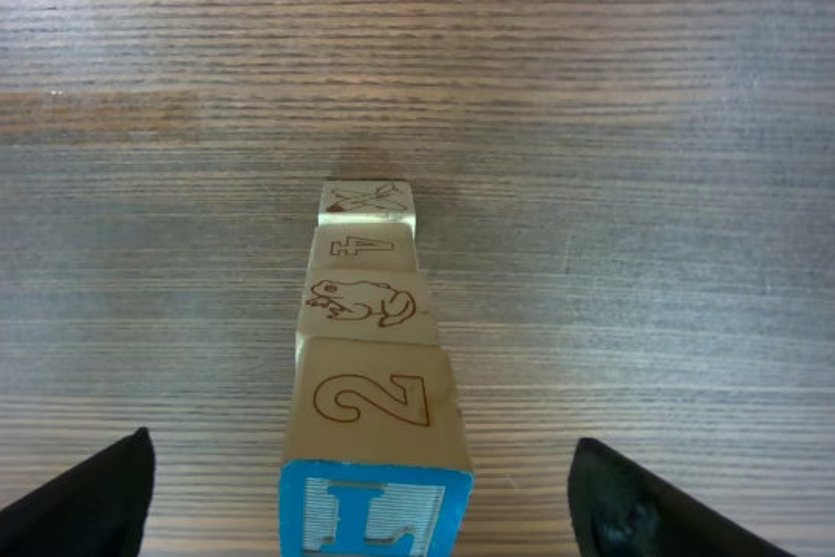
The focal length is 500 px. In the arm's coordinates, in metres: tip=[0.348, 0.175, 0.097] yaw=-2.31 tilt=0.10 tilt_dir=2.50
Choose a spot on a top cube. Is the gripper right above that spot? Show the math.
Top cube: at (361, 201)
Where the gripper would land: (360, 461)
Offset right in the image ≈ -0.001 m
Offset up in the image ≈ 0.017 m
Image right, in the arm's axes = (cos(yaw), sin(yaw)) = (cos(-2.31), sin(-2.31)) = (-0.674, -0.739)
Image up, in the arm's axes = (-sin(yaw), cos(yaw)) = (0.739, -0.674)
Move = offset right * image right + offset up * image up = -0.001 * (-0.674, -0.739) + 0.017 * (0.739, -0.674) = (0.013, -0.011) m
Goal = tip + move = (0.348, 0.175) + (0.013, -0.011) = (0.361, 0.164) m
Distance to move = sqrt(0.013^2 + (-0.011)^2) = 0.017 m
Lined up (within 0.02 m)? 0.017 < 0.02, so yes
